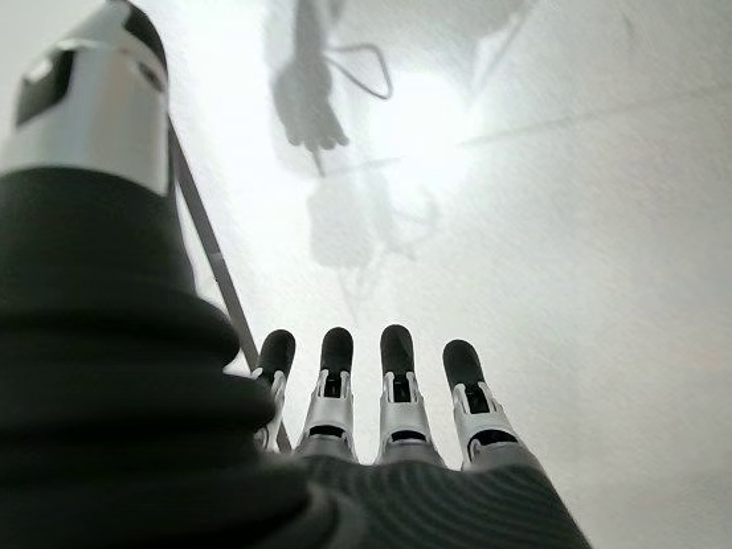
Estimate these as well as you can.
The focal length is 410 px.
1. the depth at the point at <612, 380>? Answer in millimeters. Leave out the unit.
649
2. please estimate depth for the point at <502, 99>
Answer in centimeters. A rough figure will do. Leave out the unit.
49
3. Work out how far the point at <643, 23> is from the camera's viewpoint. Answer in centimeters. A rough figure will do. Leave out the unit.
46
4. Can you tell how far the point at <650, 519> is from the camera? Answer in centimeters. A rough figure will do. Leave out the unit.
75
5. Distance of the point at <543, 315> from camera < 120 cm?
Yep
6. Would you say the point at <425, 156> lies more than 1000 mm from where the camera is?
Nope
